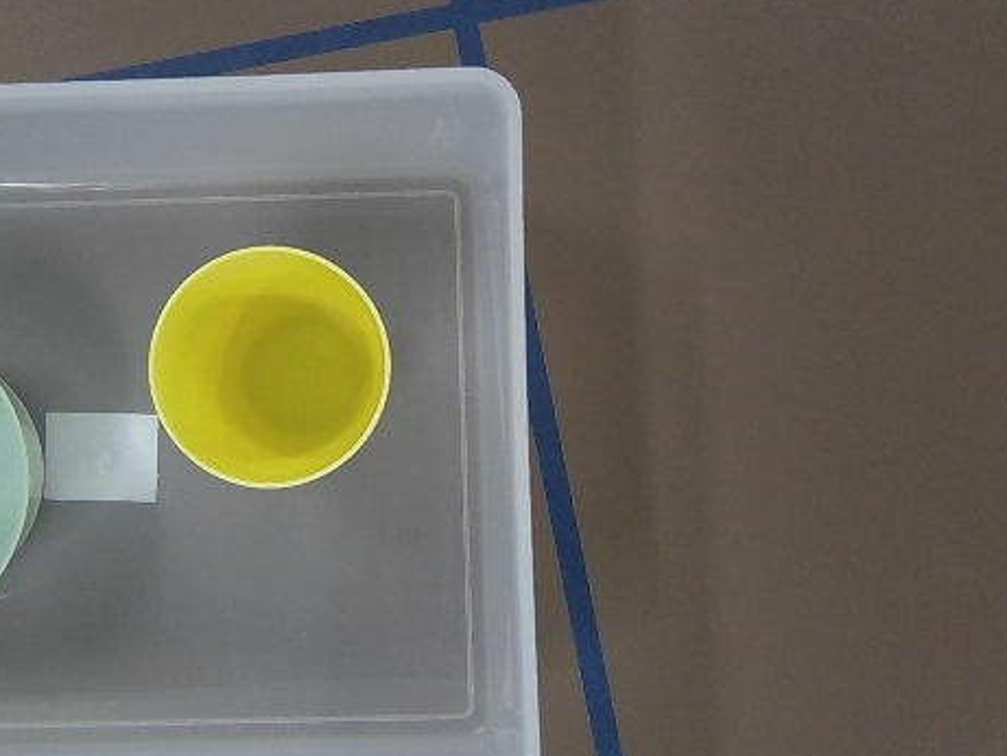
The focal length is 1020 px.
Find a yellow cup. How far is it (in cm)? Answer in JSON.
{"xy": [271, 348], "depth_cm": 39.7}
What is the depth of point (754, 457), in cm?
39.6
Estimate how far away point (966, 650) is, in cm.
39.2
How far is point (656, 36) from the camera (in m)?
0.402
